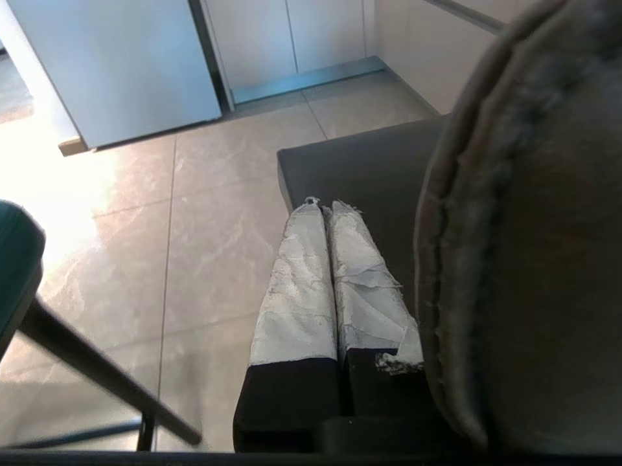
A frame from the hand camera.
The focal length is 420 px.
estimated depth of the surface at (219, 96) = 201 cm
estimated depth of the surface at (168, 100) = 185 cm
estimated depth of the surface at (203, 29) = 180 cm
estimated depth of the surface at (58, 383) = 99 cm
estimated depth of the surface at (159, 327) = 110 cm
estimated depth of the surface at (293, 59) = 197 cm
